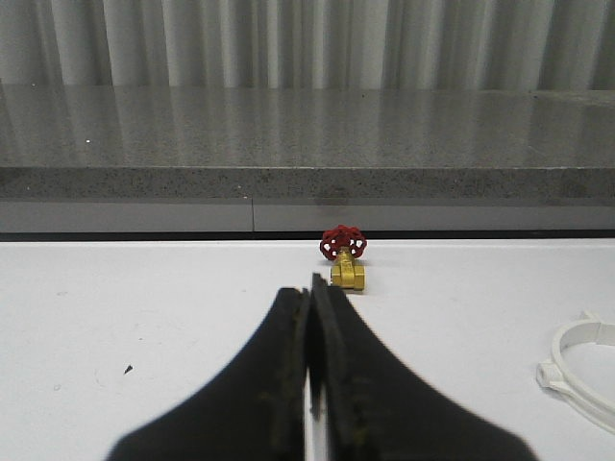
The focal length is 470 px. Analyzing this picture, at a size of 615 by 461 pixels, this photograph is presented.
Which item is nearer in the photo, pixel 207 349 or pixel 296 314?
pixel 296 314

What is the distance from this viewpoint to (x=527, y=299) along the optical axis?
47.6 centimetres

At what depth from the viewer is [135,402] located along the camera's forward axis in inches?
13.68

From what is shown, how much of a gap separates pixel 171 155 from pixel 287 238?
179 mm

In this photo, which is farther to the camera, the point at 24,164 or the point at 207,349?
the point at 24,164

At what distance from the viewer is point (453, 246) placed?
581 mm

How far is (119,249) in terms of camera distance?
0.569m

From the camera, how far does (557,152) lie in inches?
24.03

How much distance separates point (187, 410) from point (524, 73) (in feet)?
3.934

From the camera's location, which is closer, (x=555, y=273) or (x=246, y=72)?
(x=555, y=273)

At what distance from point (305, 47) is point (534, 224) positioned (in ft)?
2.161

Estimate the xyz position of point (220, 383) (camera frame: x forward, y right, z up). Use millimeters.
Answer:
(74, -14, -27)

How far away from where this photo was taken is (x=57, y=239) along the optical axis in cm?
59.2

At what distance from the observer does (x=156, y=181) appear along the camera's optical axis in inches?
21.91

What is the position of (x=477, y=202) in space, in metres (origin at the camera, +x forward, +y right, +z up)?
(0.583, 0.208, 0.009)

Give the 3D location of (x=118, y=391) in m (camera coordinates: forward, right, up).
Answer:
(0.358, -0.143, -0.137)

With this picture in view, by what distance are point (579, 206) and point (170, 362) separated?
51.1 cm

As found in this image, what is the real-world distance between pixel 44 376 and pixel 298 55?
2.805ft

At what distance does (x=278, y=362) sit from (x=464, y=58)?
1.134 metres

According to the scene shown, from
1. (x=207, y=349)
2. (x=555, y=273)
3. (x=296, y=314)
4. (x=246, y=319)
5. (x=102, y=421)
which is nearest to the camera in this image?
(x=296, y=314)

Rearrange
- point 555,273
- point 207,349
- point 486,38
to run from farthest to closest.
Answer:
point 486,38 > point 555,273 > point 207,349

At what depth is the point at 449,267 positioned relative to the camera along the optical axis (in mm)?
532

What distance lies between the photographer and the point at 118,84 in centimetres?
109.5
